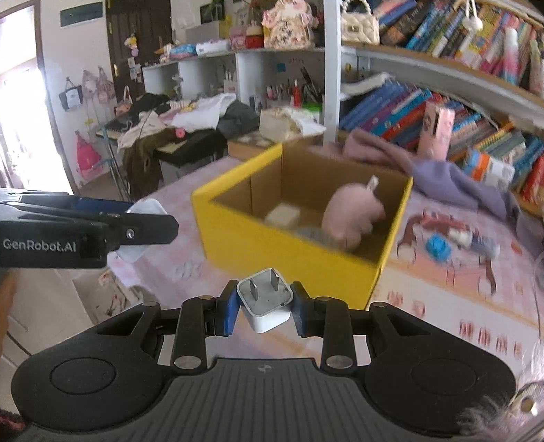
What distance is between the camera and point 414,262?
1.196ft

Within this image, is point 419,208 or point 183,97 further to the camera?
point 183,97

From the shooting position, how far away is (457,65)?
1.382 ft

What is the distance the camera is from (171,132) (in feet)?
2.654

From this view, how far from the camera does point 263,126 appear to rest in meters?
0.644

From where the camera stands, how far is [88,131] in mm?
1934

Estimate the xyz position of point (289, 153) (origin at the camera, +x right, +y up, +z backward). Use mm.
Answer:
(31, 120, -450)

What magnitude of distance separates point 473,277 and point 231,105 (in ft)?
2.729

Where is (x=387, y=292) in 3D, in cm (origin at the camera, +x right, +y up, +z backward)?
(16.1, -9.9, -32.3)

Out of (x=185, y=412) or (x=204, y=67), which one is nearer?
(x=185, y=412)

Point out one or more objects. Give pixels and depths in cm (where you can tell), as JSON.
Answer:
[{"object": "yellow cardboard box", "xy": [272, 248], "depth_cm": 27.1}, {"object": "pink plush toy", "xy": [353, 214], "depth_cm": 35.2}, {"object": "blue cap", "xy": [438, 247], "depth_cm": 36.6}, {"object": "small cream block", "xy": [283, 214], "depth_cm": 42.1}, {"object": "white plug adapter", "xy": [267, 307], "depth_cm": 11.5}, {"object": "white block", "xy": [144, 210]}]

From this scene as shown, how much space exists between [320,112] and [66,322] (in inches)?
60.19

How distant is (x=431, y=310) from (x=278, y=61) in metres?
1.085

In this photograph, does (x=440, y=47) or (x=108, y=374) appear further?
(x=440, y=47)

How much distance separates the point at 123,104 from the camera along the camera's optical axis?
6.156 feet

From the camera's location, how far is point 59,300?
3.442 feet

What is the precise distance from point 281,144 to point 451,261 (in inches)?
14.46

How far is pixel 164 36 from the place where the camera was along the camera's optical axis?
1.269 metres
